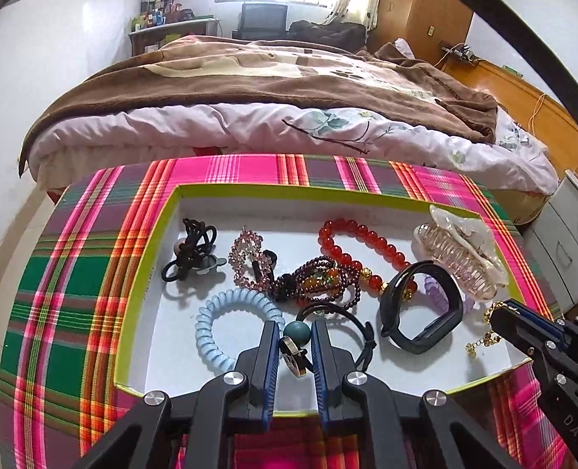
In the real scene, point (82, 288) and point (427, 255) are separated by 27.6 cm, point to point.
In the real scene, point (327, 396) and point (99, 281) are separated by 18.0 cm, point to point.
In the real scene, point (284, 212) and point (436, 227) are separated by 12.1 cm, point to point.
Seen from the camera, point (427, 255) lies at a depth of 19.1 cm.
